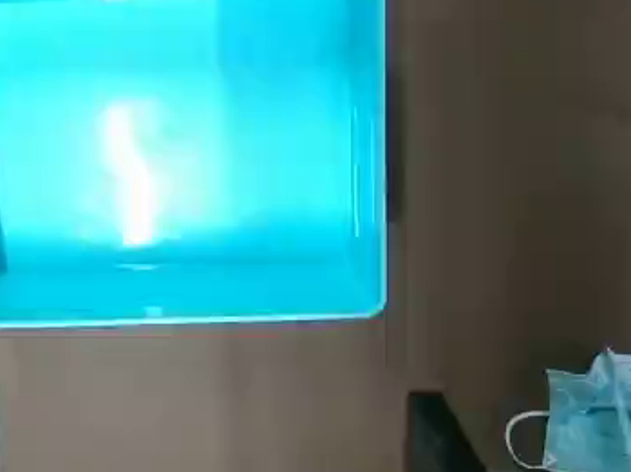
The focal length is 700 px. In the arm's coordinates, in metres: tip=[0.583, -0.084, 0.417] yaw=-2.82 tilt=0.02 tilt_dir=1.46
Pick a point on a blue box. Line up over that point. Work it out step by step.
Blue box: pixel (143, 145)
Spot straight below the gripper: (244, 163)
Error right in the picture ≈ -0.082 m
Error up in the picture ≈ 0.014 m
Picture right, in the arm's axes = (cos(yaw), sin(yaw)) = (cos(-2.82), sin(-2.82)) = (-0.949, -0.316)
Picture up, in the arm's axes = (-sin(yaw), cos(yaw)) = (0.316, -0.949)
Move = error right × picture right + error up × picture up = -0.082 × (-0.949, -0.316) + 0.014 × (0.316, -0.949) = (0.082, 0.013) m
New position = tip + move = (0.583, -0.084) + (0.082, 0.013) = (0.665, -0.071) m
Distance to move = √(0.082² + 0.013²) = 0.083 m
Lined up to begin with (within 0.02 m)? 0.083 ≥ 0.02, so no
